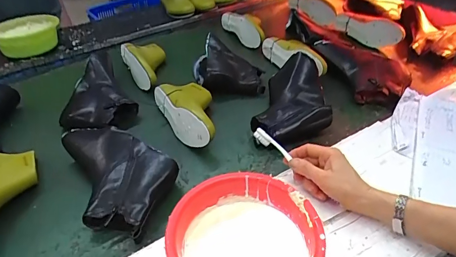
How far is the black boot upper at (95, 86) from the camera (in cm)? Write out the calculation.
Endpoints: (99, 51), (99, 128)
Real size ≈ 17.6 cm
Size in the image = 128 - 51 = 77 px
Focal length ≈ 360 px
Depth = focal length × real size / size in the image = 360 × 17.6 / 77 = 82.3 cm
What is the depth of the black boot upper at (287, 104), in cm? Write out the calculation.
Endpoints: (314, 61), (276, 141)
Real size ≈ 18.9 cm
Size in the image = √((314 - 276)² + (141 - 61)²) = 89 px
Depth = focal length × real size / size in the image = 360 × 18.9 / 89 = 76.4 cm
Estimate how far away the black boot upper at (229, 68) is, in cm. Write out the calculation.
Endpoints: (205, 44), (265, 89)
Real size ≈ 19.2 cm
Size in the image = √((265 - 205)² + (89 - 44)²) = 75 px
Depth = focal length × real size / size in the image = 360 × 19.2 / 75 = 92.2 cm
